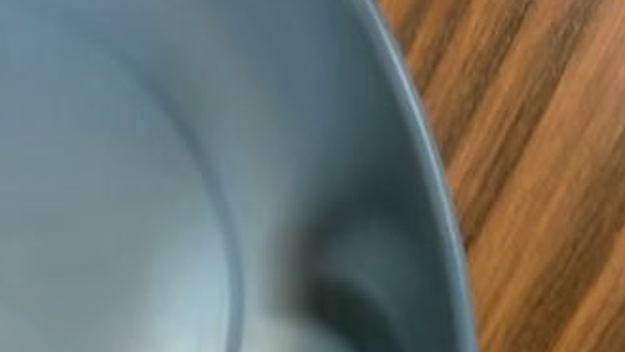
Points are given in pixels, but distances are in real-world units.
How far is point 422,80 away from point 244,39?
0.031 m

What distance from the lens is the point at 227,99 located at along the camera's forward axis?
0.110 m

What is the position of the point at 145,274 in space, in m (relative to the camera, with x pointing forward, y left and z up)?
(0.121, 0.033, -0.020)

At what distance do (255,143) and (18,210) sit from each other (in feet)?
0.175

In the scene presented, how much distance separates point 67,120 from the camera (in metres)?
0.119

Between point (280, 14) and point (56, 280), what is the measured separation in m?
0.071

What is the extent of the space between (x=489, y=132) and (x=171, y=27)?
5.8cm

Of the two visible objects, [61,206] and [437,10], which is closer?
[437,10]

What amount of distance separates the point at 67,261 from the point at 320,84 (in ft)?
0.210

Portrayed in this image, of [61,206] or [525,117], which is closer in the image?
[525,117]

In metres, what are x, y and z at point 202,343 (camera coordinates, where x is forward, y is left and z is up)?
(0.121, 0.022, -0.033)

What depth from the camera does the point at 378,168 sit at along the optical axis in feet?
0.336

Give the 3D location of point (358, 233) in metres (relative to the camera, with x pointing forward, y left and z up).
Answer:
(0.106, -0.008, -0.010)

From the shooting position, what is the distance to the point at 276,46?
0.105m

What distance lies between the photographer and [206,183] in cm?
11.5

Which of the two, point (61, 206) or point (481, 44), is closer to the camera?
point (481, 44)

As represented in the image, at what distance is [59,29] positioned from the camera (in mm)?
117

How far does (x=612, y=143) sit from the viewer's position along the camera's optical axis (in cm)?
9.9

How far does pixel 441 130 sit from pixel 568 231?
0.027 m

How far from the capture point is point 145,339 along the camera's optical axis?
4.87 inches

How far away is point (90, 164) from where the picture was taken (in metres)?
0.120
